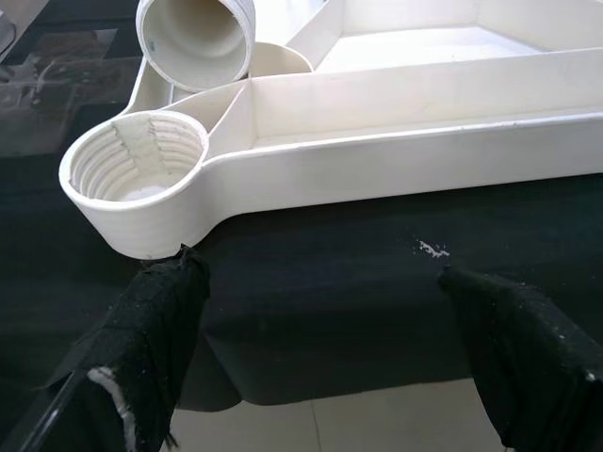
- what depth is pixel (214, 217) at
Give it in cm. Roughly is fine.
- ~17 cm
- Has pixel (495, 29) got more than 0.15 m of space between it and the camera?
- yep
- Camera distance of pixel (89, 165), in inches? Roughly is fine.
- ~6 in
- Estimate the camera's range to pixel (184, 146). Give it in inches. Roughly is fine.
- ~7 in
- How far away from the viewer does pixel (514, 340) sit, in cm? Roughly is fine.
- ~7 cm
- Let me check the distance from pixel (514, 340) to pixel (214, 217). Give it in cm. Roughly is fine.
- ~13 cm
